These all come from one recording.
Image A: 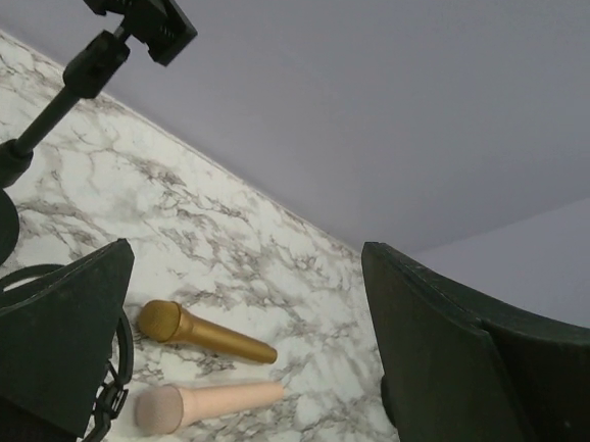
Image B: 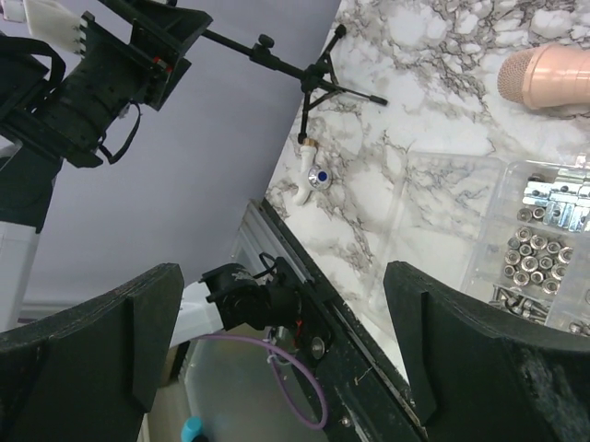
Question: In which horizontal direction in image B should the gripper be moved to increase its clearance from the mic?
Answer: left

